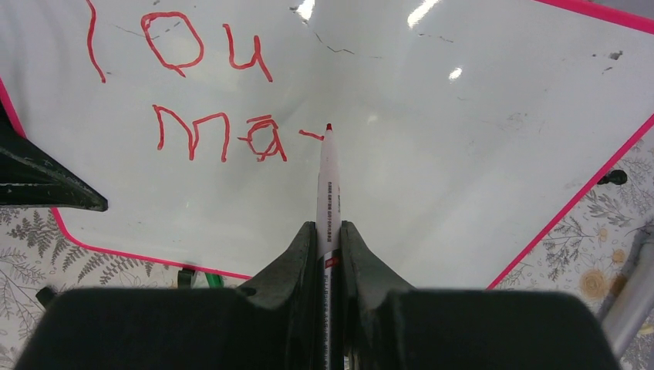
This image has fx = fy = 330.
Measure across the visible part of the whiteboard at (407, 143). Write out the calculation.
Physical size ≈ 42.2 cm
Opposite edges: (35, 143), (623, 143)
Size in pixels = 623 - 35 = 588 px
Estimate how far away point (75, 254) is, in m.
0.339
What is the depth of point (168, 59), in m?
0.201
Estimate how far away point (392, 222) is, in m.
0.281
